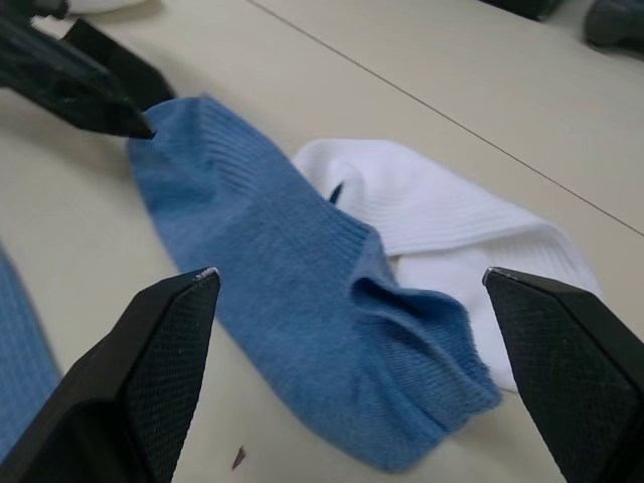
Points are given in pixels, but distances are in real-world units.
Say how far pixel (189, 248) is from pixel (162, 456). Round it. Use a full sentence.
The real-world distance between pixel (189, 248) and pixel (162, 456) is approximately 12 centimetres.
Calculate the distance from pixel (189, 404) to pixel (47, 63). Round it. Use a full sentence.
A straight line from pixel (189, 404) to pixel (47, 63) would be 15 centimetres long.
i need the depth for pixel (143, 353)
Round it. Use a full sentence.
Pixel (143, 353) appears at a camera distance of 6 centimetres.
Not the pixel distance, the real one: how far is pixel (389, 423) from pixel (42, 316)? Round it. Use a full sentence.
In the real scene, pixel (389, 423) and pixel (42, 316) are separated by 14 centimetres, point to point.
Find the distance between pixel (389, 423) and the camera. Round it. Use a full sentence.
Pixel (389, 423) is at a depth of 14 centimetres.
Depth of pixel (162, 456) from the viewer? Round it. Use a full sentence.
From the lens, pixel (162, 456) is about 7 centimetres away.
What is the distance between the camera and pixel (42, 316)? Round it. Use a full sentence.
By my estimate, pixel (42, 316) is 16 centimetres from the camera.
Could you estimate how far pixel (189, 404) is from the camera? Round it. Use a full sentence.
Pixel (189, 404) is at a depth of 8 centimetres.
